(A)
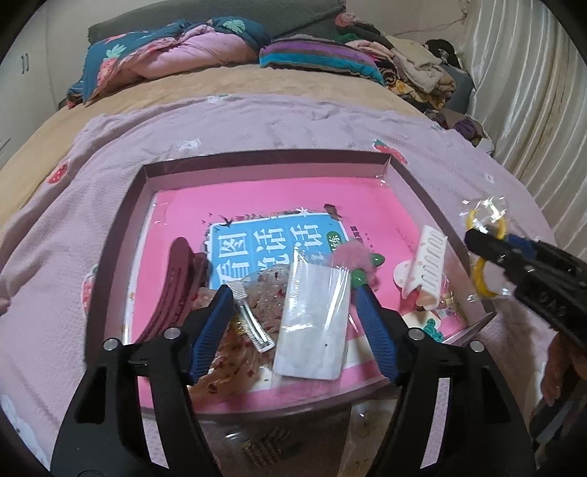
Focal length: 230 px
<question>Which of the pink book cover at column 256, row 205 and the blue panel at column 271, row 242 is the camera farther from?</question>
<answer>Looks like the pink book cover.</answer>
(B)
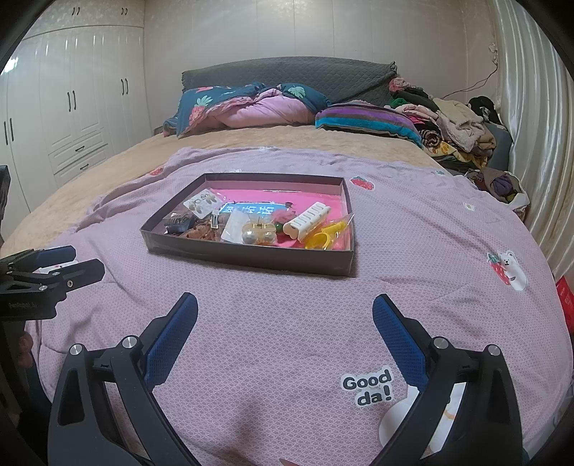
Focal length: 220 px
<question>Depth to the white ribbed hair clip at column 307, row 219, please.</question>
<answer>It's 11.3 inches away.</answer>
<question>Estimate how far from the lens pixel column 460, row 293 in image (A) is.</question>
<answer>Somewhere near 6.5 inches.</answer>
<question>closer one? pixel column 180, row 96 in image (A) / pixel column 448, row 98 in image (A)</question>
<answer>Pixel column 180, row 96 in image (A) is the nearer one.</answer>
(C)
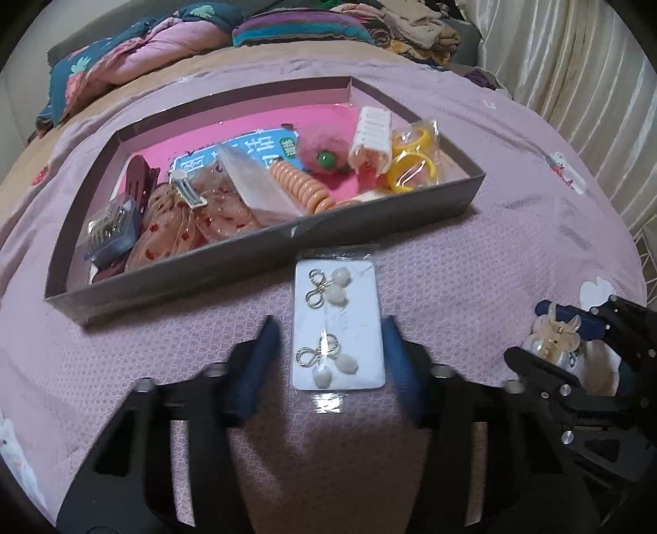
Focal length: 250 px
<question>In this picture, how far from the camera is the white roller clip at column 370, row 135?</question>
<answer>6.2 inches or so.</answer>
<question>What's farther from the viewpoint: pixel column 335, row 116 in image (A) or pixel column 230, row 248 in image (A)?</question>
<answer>Pixel column 335, row 116 in image (A) is farther.</answer>
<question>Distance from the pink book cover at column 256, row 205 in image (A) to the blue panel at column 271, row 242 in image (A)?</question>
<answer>Somewhere around 2.0 inches.</answer>
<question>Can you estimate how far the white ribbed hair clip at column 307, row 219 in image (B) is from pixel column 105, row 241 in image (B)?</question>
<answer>Roughly 14.5 inches in a straight line.</answer>
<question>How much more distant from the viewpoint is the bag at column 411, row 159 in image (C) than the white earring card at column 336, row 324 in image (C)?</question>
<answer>It's 2.3 inches deeper.</answer>
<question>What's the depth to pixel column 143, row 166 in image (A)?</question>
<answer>7.8 inches, roughly.</answer>
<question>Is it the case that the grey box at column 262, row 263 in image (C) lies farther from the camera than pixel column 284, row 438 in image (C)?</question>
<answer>Yes.</answer>
